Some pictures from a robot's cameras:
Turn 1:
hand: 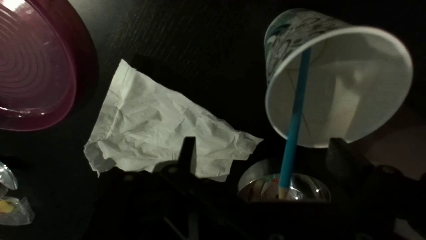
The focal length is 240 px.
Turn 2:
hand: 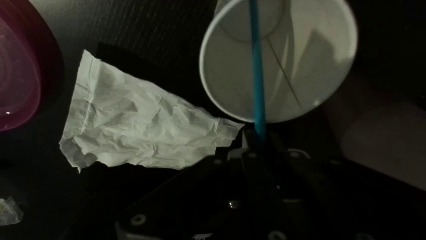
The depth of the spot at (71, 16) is twenty-three centimetres.
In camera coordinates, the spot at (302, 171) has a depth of eleven centimetres.
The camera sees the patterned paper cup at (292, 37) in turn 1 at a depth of sixteen centimetres.
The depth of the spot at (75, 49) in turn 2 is twenty-five centimetres.
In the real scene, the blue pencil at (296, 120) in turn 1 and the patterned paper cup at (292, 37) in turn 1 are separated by six centimetres, point to point.
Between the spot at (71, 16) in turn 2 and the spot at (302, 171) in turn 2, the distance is twenty-four centimetres.
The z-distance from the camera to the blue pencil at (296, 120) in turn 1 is seventeen centimetres.
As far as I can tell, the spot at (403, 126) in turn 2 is eighteen centimetres from the camera.
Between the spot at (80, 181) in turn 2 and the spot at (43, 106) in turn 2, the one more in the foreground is the spot at (43, 106) in turn 2.
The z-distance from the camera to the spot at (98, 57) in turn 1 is twenty-six centimetres.
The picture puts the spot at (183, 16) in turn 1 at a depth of twenty-four centimetres.
